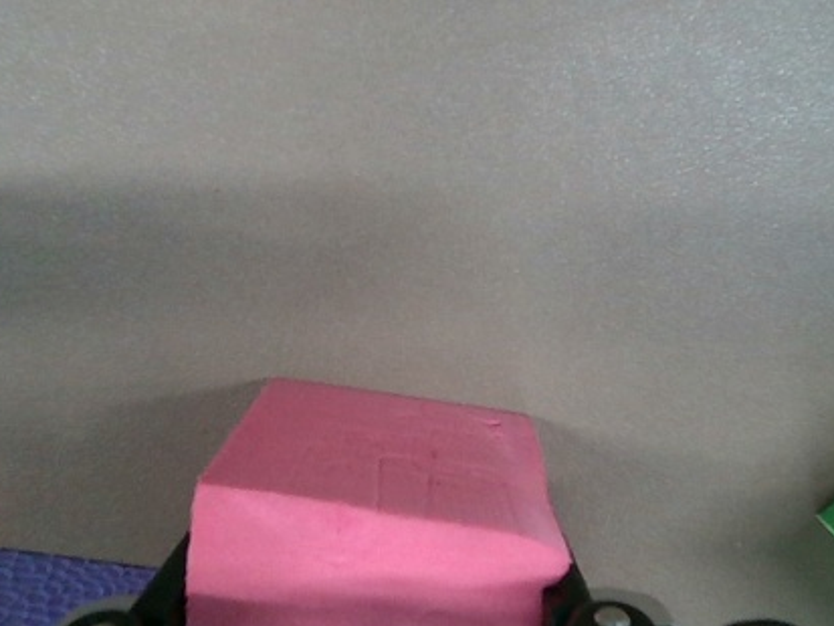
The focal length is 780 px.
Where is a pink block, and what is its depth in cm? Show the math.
Location: (378, 548)
Endpoints: (190, 559), (568, 564)
Apparent span = √((568 - 190)² + (564 - 559)²) = 378 px
Real span ≈ 6.0 cm
Distance = focal length × real span / apparent span = 780 × 6.0 / 378 = 12.4 cm
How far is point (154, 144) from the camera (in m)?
0.171
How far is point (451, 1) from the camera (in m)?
0.168
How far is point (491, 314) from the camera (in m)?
0.176
